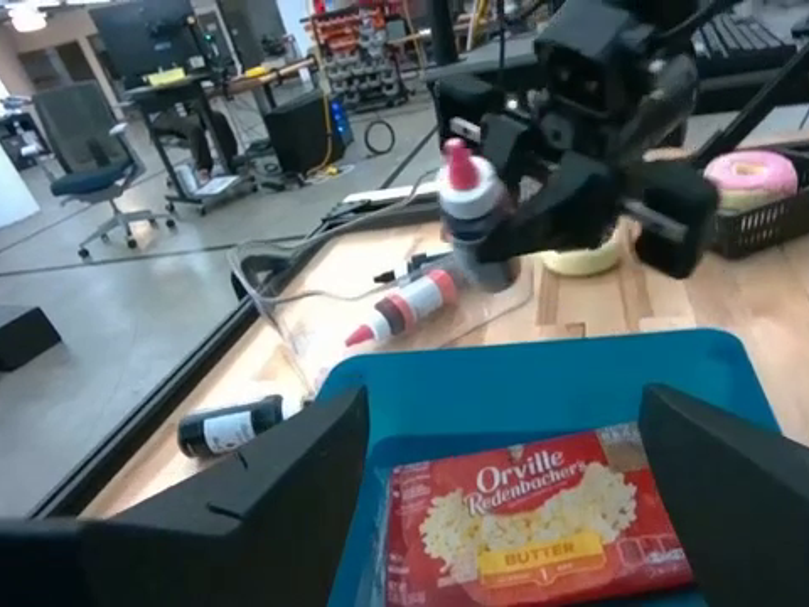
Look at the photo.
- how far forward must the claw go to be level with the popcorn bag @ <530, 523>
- Around 136 mm forward.
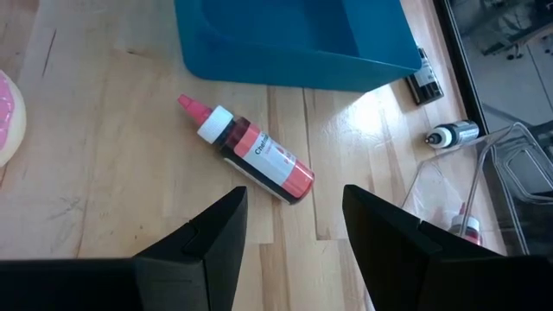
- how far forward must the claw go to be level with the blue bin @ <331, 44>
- Around 275 mm forward.
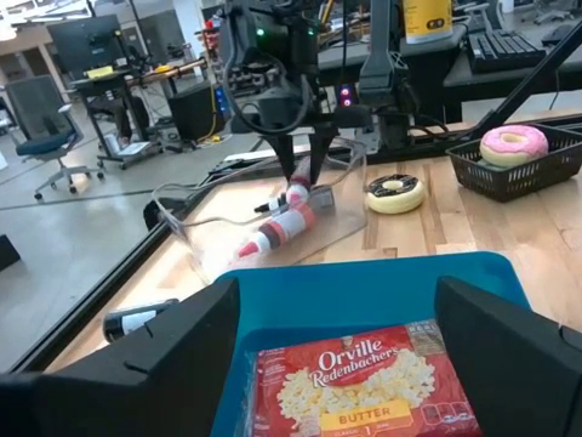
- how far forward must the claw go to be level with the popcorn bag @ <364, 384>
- Around 136 mm forward.
